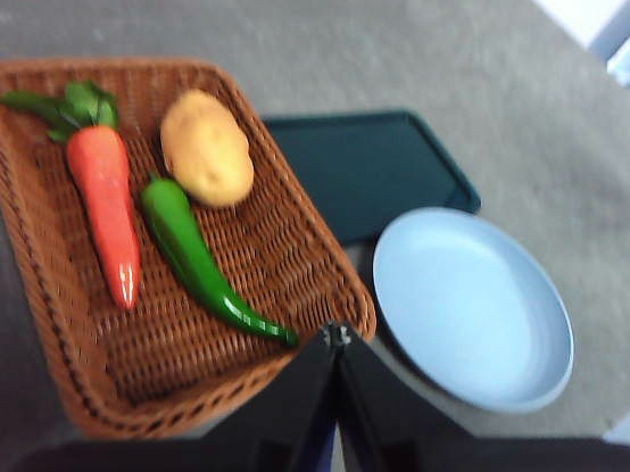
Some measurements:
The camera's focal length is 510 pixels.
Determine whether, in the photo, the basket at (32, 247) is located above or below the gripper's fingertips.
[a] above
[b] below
a
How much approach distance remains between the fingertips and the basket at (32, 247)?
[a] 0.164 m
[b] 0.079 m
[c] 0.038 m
a
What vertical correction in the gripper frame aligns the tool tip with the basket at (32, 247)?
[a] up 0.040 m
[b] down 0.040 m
b
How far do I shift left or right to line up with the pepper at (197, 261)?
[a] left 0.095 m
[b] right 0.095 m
a
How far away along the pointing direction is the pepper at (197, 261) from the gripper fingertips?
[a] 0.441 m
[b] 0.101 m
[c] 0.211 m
c
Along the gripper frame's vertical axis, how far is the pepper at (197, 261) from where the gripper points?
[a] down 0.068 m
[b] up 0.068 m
a
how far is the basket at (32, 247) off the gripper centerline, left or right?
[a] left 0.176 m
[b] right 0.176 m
a
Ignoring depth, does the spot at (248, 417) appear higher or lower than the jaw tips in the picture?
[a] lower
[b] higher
a
